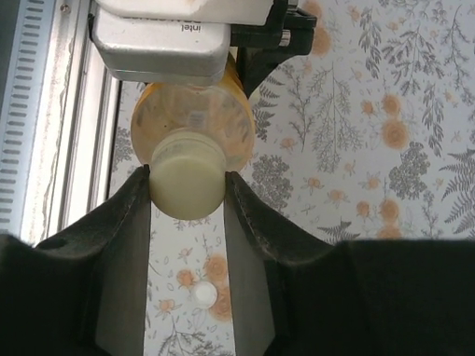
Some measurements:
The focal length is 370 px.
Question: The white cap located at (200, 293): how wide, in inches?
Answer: 1.2 in

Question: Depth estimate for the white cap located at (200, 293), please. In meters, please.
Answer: 0.433 m

